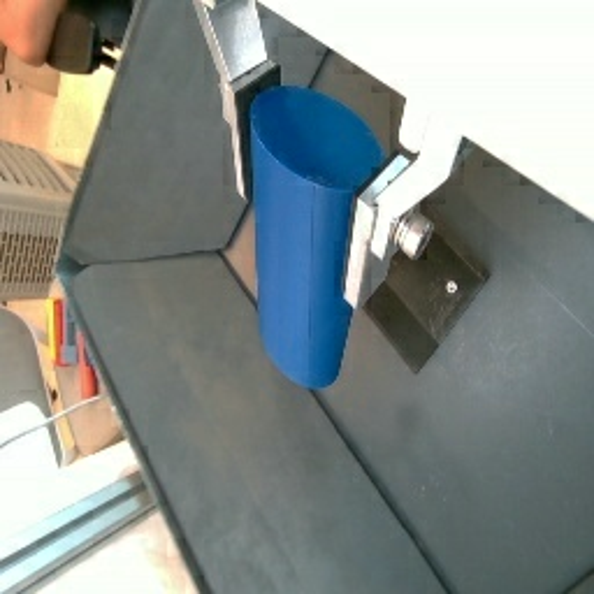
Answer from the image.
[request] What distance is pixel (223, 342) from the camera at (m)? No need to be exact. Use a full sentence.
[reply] Pixel (223, 342) is at a depth of 0.50m.
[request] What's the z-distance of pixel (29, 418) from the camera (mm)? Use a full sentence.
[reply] The z-distance from the camera to pixel (29, 418) is 448mm.
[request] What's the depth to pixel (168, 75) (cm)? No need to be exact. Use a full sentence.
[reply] From where the picture was taken, pixel (168, 75) is about 46cm away.
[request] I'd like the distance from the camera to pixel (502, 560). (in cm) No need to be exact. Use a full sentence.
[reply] The estimated depth of pixel (502, 560) from the camera is 38cm.
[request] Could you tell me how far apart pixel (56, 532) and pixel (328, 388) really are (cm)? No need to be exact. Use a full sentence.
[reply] The 3D distance between pixel (56, 532) and pixel (328, 388) comes to 33cm.
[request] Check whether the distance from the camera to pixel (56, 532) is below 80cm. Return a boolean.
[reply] True
